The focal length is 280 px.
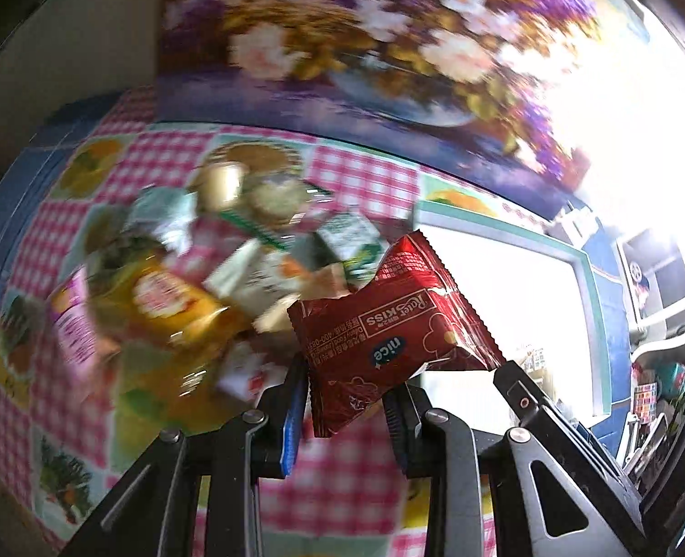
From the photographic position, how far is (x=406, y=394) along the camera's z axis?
0.09 metres

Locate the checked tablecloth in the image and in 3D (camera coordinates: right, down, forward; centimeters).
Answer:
(342, 471), at (0.0, 14.3, 17.3)

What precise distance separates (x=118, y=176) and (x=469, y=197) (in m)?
0.42

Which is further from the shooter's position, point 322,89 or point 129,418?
point 322,89

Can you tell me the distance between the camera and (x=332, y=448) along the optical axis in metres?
0.18

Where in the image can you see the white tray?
(590, 308)

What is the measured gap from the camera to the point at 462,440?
2.36 inches

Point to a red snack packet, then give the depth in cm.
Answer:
[388,330], 9.1 cm

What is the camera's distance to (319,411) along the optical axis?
0.10 meters

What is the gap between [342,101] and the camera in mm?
263

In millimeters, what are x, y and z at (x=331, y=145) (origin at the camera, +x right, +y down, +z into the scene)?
(-12, -153, 296)

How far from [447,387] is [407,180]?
0.720ft

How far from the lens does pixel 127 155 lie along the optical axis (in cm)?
24.7

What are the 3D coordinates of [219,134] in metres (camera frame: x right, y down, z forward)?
(-0.145, -0.173, 0.279)

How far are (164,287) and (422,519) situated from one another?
27.2cm

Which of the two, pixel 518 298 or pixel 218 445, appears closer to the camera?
pixel 218 445

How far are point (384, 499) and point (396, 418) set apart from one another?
155 millimetres

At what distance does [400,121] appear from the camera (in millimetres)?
274

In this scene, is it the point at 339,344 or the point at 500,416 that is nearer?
the point at 339,344

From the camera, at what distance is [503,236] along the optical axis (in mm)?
278
